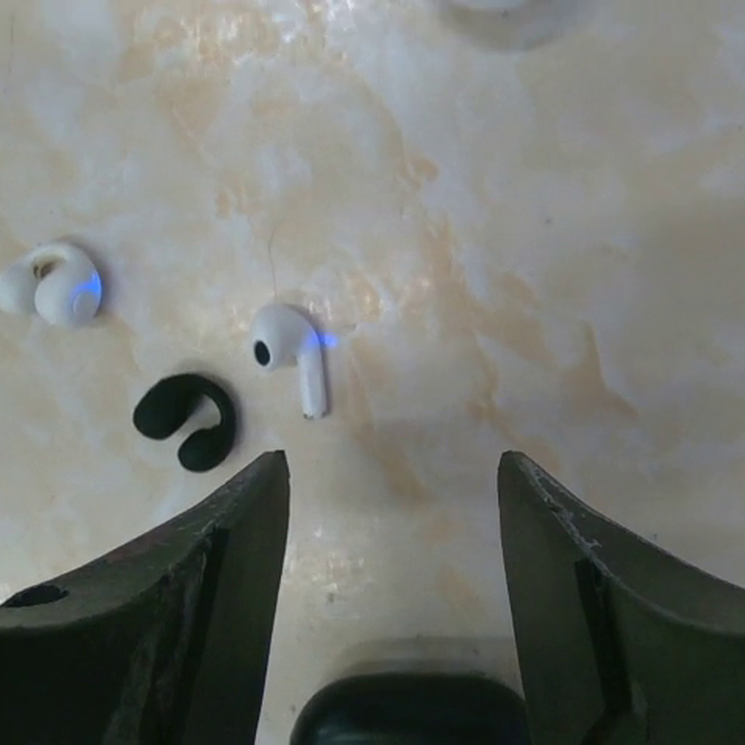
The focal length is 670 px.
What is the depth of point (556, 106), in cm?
16.5
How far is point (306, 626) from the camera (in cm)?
18.8
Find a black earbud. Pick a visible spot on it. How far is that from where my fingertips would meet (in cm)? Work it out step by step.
Where the fingertips would meet: at (393, 470), depth ≈ 14.9 cm
Black earbud: at (166, 407), depth ≈ 17.7 cm
Forward = object depth - fingertip depth = 17.7 - 14.9 = 2.8 cm
Right of the fingertips ≈ -6.1 cm
Down from the fingertips ≈ -1.2 cm
Total distance = sqrt(forward^2 + right^2 + down^2) = sqrt(2.8^2 + (-6.1)^2 + (-1.2)^2) = 6.8 cm
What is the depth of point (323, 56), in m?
0.170
